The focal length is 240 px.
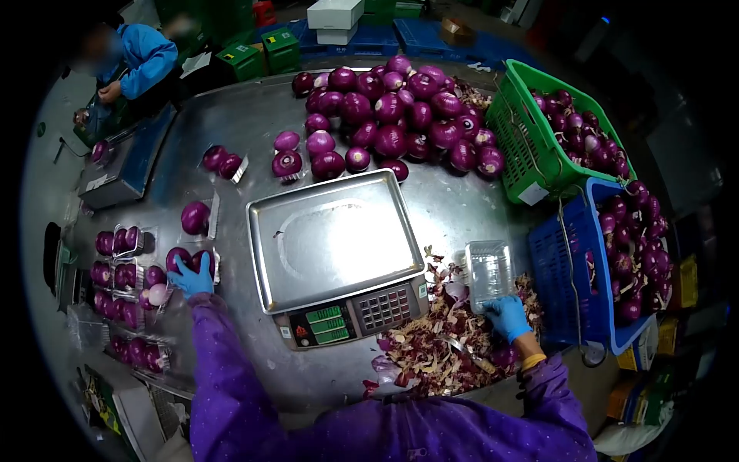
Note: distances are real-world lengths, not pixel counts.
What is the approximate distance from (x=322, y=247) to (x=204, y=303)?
0.278m

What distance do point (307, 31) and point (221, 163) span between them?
8.663 feet

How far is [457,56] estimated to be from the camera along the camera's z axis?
220.9 cm

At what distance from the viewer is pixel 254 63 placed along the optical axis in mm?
1165

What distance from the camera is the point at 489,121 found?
0.727 meters

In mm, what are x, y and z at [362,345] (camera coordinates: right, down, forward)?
(-38, 278, 508)

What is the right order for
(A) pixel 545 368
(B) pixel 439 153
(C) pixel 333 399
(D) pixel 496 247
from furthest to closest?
(B) pixel 439 153 > (D) pixel 496 247 > (C) pixel 333 399 > (A) pixel 545 368

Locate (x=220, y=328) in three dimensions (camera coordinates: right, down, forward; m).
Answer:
(-0.305, 0.194, 0.349)

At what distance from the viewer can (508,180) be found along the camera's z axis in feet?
2.190

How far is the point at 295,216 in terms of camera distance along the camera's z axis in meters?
0.475

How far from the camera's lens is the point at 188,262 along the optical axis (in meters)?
0.427

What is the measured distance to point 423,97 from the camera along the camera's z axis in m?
0.614

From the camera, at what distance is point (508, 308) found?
1.425 ft

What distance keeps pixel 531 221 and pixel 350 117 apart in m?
0.654

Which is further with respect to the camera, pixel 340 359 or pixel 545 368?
pixel 340 359

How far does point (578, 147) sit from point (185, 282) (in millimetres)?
1278

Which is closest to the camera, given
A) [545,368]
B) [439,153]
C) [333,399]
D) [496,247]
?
[545,368]

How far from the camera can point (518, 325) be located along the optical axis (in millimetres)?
404

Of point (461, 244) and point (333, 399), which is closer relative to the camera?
point (333, 399)

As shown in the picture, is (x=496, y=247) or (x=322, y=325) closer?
(x=322, y=325)

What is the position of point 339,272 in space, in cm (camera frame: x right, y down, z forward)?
(-7.7, 8.8, 44.5)

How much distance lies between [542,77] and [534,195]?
44.9 cm

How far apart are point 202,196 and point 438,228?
28.25 inches
